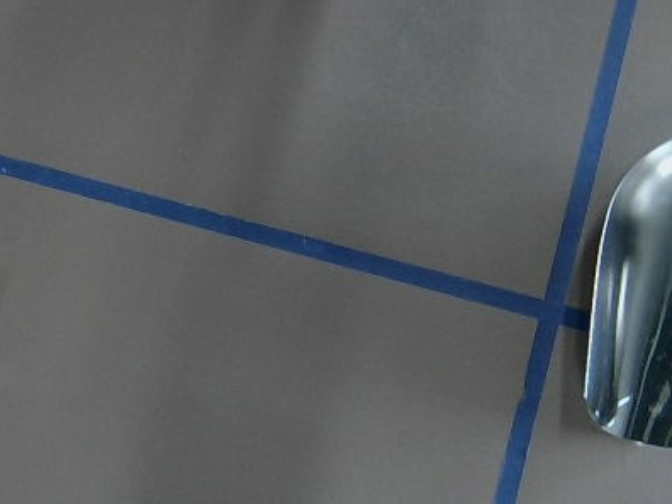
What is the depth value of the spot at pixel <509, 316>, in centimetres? The camera is 39.1 cm from the spot at pixel <509, 316>.
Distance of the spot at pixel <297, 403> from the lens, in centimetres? About 38.6 cm from the camera.
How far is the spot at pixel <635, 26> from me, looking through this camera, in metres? 0.409 m or so.
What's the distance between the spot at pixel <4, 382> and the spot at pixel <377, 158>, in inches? Just about 8.7 in.
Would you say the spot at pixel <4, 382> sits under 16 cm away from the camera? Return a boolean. False
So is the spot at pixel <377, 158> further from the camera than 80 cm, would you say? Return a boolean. False
